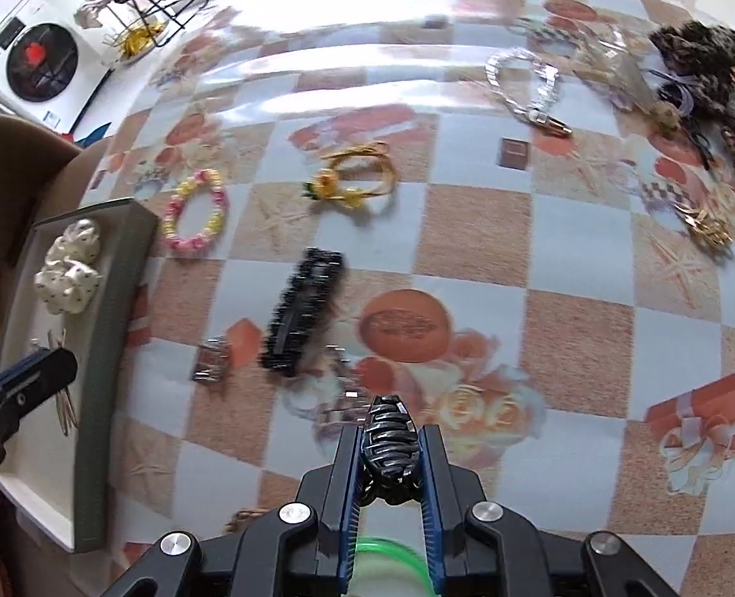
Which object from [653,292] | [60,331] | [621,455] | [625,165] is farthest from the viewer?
[60,331]

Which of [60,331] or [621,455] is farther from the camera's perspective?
[60,331]

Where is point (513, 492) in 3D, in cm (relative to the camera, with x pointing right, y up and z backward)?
(7.5, -9.9, -17.3)

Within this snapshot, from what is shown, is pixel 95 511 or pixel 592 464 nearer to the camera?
pixel 592 464

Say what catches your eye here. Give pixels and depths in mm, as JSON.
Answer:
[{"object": "tray", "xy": [109, 301], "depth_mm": 256}]

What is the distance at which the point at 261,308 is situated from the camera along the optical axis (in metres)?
0.245

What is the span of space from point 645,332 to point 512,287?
83 mm

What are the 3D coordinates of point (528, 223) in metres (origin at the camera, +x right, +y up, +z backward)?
(0.094, 0.046, -0.217)

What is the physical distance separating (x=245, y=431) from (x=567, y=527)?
0.637 ft

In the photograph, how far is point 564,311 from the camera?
0.643ft

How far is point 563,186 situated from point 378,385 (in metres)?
0.168

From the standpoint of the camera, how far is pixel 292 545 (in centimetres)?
6.7

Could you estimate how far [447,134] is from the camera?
252mm

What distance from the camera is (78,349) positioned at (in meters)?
0.281

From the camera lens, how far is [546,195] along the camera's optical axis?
8.64 inches

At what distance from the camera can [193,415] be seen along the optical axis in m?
0.235

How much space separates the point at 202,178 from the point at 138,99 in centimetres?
25.1

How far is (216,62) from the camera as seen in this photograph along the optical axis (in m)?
0.366
